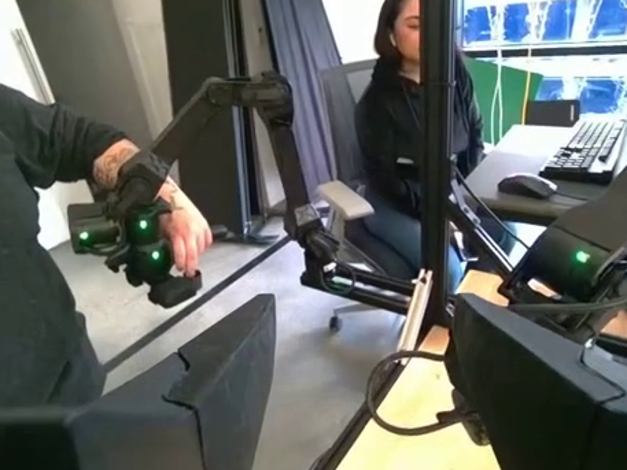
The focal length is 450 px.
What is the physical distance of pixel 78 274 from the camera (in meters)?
2.834

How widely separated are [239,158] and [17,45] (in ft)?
4.757

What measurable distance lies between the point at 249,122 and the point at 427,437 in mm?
2487

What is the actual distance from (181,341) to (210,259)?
2.552 ft

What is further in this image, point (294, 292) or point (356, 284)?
point (294, 292)

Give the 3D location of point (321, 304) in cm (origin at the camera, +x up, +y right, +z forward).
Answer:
(-35.0, 4.4, 222.9)

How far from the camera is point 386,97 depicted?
132.3cm

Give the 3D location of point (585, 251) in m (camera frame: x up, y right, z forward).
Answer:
(-0.013, 0.216, 0.343)

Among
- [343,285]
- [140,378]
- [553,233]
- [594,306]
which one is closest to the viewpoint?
[140,378]

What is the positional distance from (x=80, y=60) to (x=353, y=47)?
1.853m

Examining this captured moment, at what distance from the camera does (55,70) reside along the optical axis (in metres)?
2.882

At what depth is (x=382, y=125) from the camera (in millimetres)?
1345

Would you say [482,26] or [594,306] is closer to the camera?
[594,306]

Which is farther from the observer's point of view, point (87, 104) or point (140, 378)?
point (87, 104)

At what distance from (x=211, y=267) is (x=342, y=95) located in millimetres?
1406

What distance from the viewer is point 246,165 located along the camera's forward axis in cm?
284.8

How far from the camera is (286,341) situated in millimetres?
2015

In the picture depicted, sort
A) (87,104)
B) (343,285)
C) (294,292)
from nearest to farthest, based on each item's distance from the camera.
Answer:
1. (343,285)
2. (294,292)
3. (87,104)

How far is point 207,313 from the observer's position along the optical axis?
2295 mm

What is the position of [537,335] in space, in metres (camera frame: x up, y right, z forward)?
(-0.018, 0.041, 0.079)

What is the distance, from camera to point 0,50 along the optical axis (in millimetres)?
2584

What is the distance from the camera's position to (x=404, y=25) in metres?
1.242

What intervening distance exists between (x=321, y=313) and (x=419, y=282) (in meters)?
1.499
